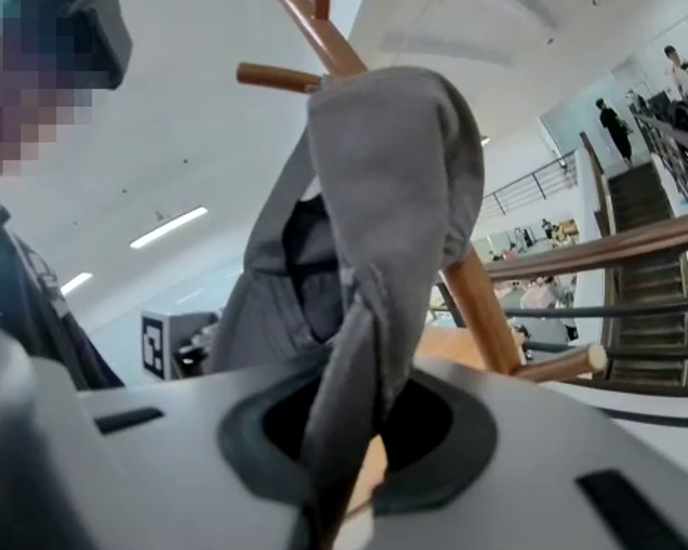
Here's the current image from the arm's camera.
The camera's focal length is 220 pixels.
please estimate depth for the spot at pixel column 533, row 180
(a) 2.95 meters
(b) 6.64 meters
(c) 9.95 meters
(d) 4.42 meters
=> d
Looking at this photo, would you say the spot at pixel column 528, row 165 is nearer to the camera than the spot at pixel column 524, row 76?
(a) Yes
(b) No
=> b
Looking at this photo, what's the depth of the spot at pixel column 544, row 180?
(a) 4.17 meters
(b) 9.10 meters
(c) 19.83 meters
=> a
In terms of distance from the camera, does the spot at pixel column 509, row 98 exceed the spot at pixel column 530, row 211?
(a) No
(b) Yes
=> a
